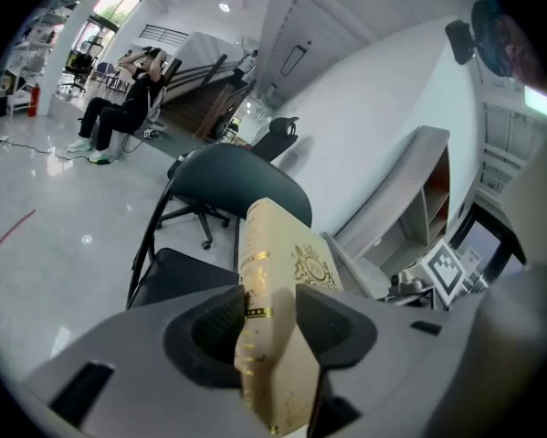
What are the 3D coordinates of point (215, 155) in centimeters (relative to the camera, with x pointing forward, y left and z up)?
(31.7, 14.8, 16.2)

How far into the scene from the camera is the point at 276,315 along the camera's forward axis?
0.090 meters

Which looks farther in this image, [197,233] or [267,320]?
[197,233]

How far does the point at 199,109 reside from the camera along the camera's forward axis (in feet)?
8.022

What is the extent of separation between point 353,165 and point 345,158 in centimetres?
7.4

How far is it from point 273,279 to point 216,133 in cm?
466.8

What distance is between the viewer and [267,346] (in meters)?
0.075

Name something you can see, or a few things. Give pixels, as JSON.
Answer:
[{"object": "cream book", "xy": [285, 258]}, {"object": "person", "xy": [113, 110]}]

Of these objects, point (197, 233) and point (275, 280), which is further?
point (197, 233)

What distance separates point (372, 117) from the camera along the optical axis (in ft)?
1.571

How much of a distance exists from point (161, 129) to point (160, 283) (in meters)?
2.020

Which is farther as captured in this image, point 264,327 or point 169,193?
point 169,193

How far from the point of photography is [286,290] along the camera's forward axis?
103 millimetres

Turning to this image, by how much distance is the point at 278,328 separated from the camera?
0.282ft

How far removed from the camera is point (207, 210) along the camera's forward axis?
3.679ft

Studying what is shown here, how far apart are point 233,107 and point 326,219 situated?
5.023 m

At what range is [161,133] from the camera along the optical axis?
1.364 m

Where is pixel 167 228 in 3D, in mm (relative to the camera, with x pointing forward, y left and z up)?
(834, 757, -64)
